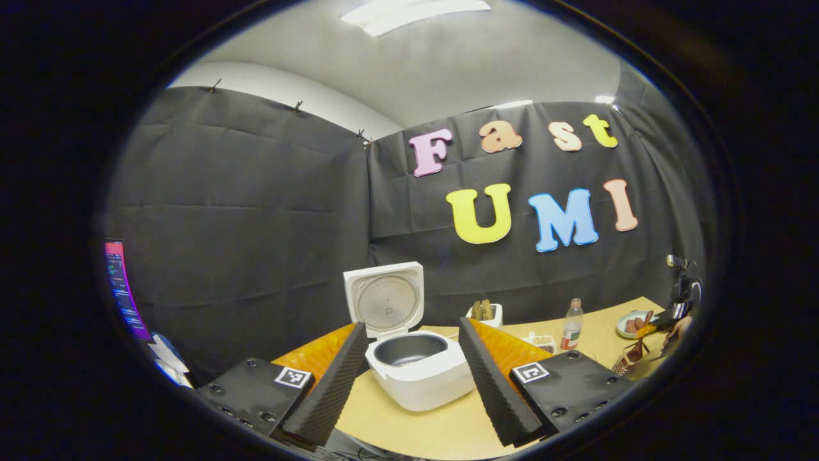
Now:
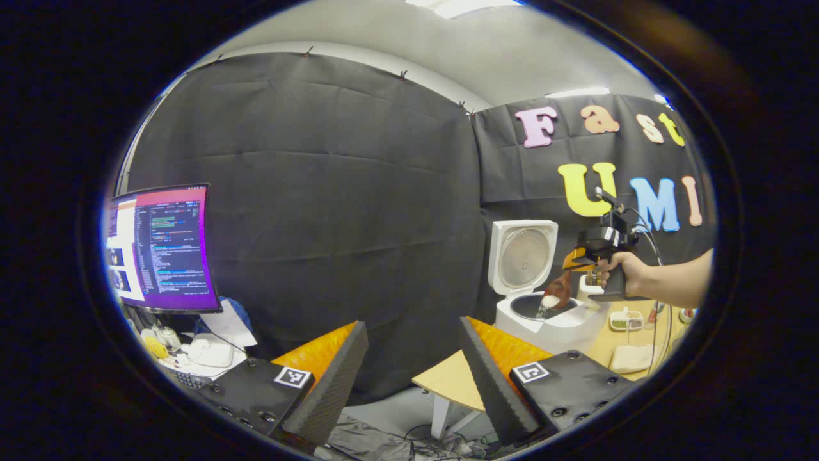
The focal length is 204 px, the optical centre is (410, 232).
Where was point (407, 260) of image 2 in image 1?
[292, 304]
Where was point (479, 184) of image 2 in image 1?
[368, 219]
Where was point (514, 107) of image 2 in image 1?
[410, 132]
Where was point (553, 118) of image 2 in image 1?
[447, 141]
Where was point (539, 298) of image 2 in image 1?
[413, 340]
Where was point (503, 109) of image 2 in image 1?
[399, 136]
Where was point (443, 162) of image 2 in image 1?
[326, 200]
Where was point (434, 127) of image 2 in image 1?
[319, 163]
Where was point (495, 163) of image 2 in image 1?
[384, 196]
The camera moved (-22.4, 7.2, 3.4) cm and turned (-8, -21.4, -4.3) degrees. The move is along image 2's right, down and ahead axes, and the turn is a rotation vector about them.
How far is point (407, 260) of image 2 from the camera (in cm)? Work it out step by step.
Match in image 1: (292, 304)
Lens distortion: too large to triangulate
Depth by eye ≈ 91.8 cm
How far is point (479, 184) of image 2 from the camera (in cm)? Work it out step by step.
Match in image 1: (368, 219)
Lens distortion: too large to triangulate
Depth by eye ≈ 129.4 cm
